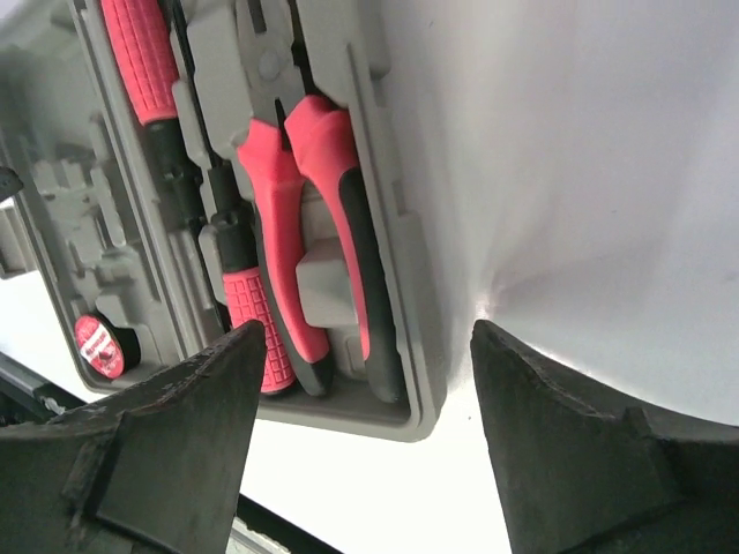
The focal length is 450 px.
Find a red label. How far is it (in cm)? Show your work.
Pixel: (98, 346)
Edge pixels: (77, 319), (119, 375)
Span in pixels = sqrt((119 - 77)^2 + (375 - 319)^2) = 70 px
Real span ≈ 4.2 cm
Distance = focal length * real span / span in pixels = 450 * 4.2 / 70 = 27.0 cm
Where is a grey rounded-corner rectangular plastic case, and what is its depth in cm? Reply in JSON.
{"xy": [94, 219], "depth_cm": 23.5}
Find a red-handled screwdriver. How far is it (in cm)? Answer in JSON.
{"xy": [136, 28], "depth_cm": 17.0}
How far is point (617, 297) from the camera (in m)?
0.132
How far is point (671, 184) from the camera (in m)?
0.117
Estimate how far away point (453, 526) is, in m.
0.191
